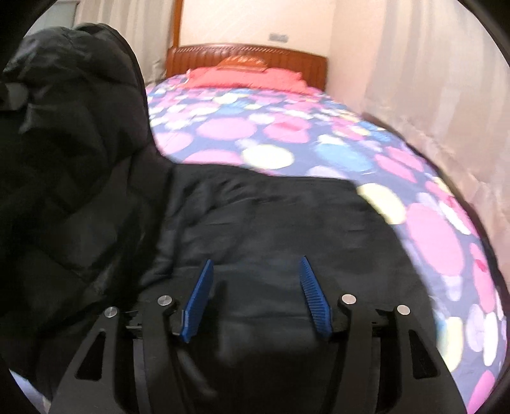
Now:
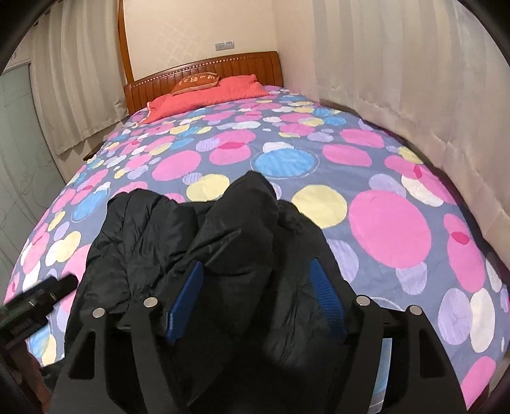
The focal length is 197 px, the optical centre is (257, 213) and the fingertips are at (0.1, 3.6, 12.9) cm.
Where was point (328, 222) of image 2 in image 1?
[392, 220]
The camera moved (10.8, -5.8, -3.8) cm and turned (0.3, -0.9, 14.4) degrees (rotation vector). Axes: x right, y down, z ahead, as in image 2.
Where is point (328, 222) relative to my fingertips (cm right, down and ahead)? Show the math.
Same point in image 1: (392, 220)
Lens distortion: too large to triangulate
Depth ≈ 30.6 cm
Right of the camera ≈ 11.5 cm
Down from the camera ≈ 1.4 cm
From the fingertips = (right, down, depth) − fingertips = (11.5, 1.4, 30.6) − (0.1, 3.6, 12.9) = (11.4, -2.2, 17.7) cm
Between the fingers? no
